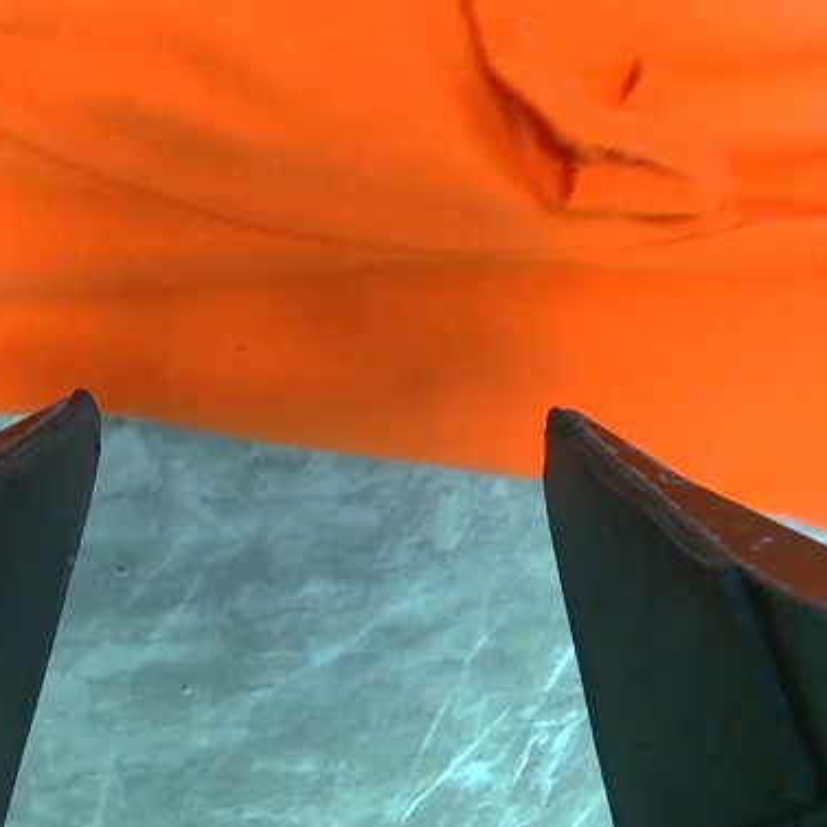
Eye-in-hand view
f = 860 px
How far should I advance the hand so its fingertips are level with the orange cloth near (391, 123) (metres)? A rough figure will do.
0.08m or so.

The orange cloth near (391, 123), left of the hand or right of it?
Confirmed: right.

